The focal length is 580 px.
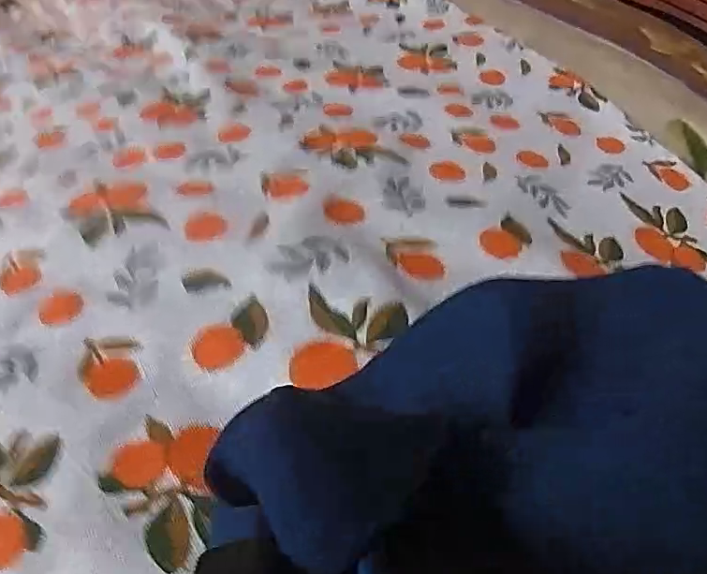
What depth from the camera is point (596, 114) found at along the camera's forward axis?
37.9 cm

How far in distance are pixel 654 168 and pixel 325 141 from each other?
21.3 centimetres

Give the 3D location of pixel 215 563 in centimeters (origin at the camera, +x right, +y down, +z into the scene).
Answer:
(-2.4, 4.8, 9.0)

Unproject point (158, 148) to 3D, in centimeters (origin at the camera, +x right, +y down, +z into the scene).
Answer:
(-11.3, -8.4, 32.2)

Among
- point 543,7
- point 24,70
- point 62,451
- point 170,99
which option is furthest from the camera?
point 543,7

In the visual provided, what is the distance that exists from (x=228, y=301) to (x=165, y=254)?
0.150ft

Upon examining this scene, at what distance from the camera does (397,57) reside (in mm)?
447

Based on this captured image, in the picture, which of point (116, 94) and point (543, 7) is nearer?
point (116, 94)

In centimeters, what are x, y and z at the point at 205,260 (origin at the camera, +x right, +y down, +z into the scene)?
(-6.4, -1.2, 24.7)

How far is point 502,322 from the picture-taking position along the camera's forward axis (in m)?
0.172

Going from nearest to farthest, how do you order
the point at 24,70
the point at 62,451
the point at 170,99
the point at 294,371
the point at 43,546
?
the point at 43,546
the point at 62,451
the point at 294,371
the point at 170,99
the point at 24,70

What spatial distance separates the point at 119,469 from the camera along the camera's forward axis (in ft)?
0.553

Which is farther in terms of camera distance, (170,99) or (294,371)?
(170,99)

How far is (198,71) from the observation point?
414mm

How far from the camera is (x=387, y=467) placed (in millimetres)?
107

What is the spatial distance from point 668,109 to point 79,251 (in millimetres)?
414

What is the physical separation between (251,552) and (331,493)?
0.018 m

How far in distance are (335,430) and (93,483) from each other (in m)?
0.101

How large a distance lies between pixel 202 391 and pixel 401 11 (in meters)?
0.462

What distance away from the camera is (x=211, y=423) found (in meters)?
0.185

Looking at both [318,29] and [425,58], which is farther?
[318,29]

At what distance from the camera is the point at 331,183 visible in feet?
0.976

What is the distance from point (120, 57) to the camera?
447 millimetres
